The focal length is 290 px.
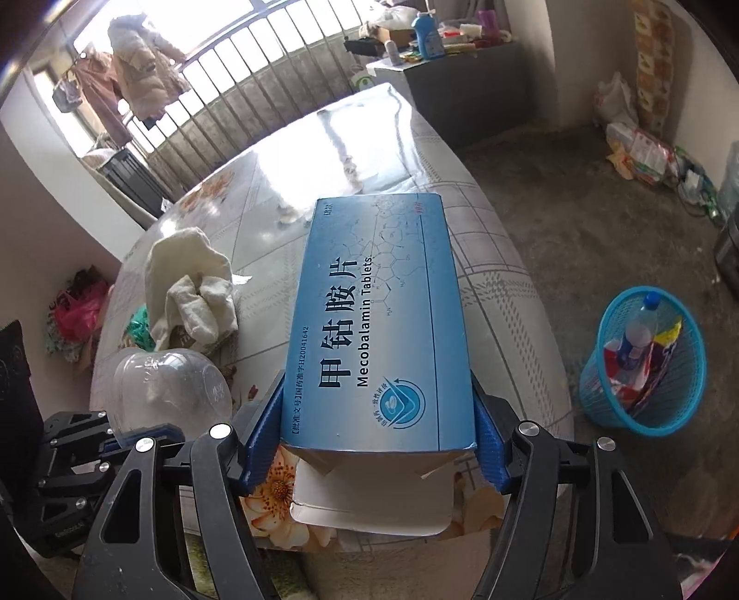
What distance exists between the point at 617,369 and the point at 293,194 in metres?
0.558

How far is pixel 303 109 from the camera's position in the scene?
184.8 centimetres

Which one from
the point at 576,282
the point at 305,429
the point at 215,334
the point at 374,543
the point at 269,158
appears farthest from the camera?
the point at 576,282

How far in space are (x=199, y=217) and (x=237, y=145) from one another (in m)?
2.143

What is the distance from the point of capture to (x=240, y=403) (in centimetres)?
18.2

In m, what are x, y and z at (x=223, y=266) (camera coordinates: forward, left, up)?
(0.192, 0.118, 0.028)

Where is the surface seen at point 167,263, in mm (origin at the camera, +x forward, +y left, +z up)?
(187, 175, 33)

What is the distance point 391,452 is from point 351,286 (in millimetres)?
63

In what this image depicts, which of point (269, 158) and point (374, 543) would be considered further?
point (269, 158)

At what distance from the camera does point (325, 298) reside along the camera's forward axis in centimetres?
10.8

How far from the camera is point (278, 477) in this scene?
0.146 metres

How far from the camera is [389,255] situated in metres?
0.116

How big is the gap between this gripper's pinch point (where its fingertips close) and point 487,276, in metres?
0.096

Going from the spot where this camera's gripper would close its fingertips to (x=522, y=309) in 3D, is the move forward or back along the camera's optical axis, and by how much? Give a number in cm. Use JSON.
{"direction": "forward", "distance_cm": 2.8}

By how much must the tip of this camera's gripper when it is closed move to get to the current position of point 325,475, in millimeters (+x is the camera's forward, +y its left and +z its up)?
(4, 30, -58)

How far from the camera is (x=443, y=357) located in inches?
3.65

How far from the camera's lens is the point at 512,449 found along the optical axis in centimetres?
6.6

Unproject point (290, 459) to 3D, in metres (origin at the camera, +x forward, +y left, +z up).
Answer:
(0.149, 0.054, -0.096)

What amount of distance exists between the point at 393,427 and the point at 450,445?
0.062ft

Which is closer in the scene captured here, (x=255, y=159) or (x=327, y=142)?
(x=327, y=142)

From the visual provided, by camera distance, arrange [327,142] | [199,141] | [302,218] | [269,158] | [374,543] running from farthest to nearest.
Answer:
[199,141] → [269,158] → [327,142] → [302,218] → [374,543]

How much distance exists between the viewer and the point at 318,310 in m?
0.106

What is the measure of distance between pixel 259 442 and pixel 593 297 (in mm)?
758

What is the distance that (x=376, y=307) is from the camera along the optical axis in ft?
0.341

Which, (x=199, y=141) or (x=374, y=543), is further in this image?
(x=199, y=141)

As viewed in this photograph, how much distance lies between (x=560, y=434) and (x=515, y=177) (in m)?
0.959

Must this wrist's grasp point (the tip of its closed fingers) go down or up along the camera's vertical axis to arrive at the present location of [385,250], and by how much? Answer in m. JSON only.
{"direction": "up", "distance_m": 0.058}
